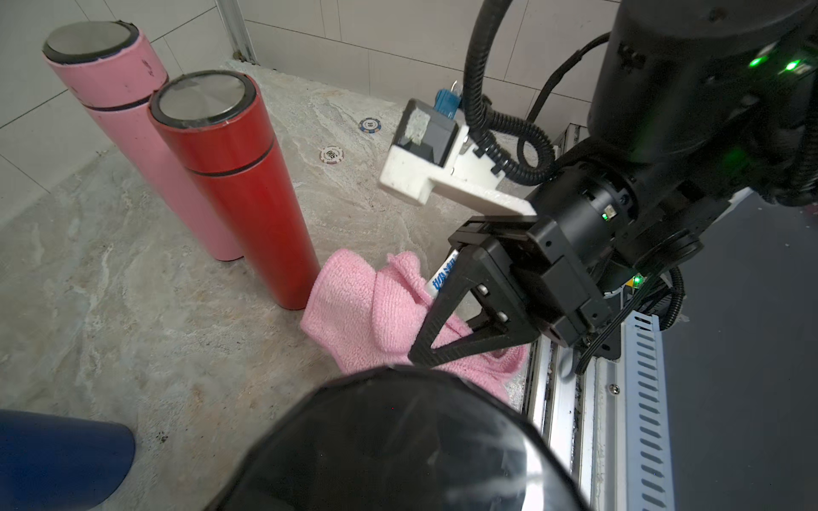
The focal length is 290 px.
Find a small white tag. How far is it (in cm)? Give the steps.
Location: (436, 282)
Edges: (429, 294), (453, 250)
Apparent size = √((453 - 429)² + (294 - 250)²) = 50 px
True size ≈ 3.0 cm
Distance from the camera = focal length · true size / apparent size = 290 · 3.0 / 50 = 17.4 cm
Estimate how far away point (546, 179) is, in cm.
18.4
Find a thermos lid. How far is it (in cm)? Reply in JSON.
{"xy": [203, 98], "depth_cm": 16.8}
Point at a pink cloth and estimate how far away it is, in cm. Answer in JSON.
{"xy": [367, 307], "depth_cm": 18.5}
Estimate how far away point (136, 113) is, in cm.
21.6
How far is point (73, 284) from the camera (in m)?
0.348
